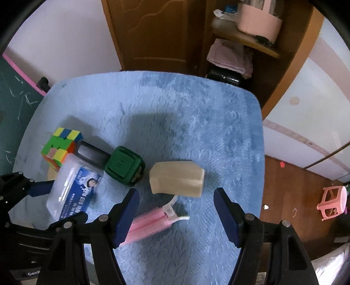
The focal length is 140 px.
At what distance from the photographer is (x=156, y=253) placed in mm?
138

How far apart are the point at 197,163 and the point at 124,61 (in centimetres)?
146.4

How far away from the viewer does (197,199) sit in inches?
6.40

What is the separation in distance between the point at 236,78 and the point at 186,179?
0.757m

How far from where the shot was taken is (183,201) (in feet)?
0.532

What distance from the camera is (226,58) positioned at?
22.82 inches

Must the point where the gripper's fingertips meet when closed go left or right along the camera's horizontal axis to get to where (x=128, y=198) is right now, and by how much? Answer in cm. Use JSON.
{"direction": "left", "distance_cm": 3.9}

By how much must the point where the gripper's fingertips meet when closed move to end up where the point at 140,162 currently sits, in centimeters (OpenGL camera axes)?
(-4.2, 2.8, -1.7)

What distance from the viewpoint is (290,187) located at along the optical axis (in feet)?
2.570

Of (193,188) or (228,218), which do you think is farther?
(193,188)

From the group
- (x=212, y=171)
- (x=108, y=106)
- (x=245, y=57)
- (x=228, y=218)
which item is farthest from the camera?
(x=245, y=57)

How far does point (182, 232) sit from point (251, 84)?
2.595 feet

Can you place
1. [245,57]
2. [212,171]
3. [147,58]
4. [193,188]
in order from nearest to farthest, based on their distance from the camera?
1. [193,188]
2. [212,171]
3. [245,57]
4. [147,58]

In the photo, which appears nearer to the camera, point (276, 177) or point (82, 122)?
point (82, 122)

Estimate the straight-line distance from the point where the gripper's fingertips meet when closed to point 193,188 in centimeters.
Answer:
1.7

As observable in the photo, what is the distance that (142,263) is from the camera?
13.2 centimetres

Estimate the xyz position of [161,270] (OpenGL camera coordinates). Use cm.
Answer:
(-2.1, -15.1, -12.8)

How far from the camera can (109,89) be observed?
240 millimetres

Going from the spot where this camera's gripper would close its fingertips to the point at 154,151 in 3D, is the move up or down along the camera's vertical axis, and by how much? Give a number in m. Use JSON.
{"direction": "up", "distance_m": 0.041}

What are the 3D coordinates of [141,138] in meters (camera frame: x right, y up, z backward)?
(-0.052, 0.024, -0.195)

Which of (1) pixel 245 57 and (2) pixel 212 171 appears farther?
(1) pixel 245 57

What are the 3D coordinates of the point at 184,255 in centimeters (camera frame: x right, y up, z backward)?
(1.0, -12.8, -13.6)

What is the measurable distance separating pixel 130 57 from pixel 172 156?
4.511 feet

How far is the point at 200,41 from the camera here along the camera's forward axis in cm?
76.3

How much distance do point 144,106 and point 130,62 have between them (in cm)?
130.7

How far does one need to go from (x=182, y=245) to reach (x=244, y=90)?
0.293 m

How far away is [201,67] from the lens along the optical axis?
3.215ft
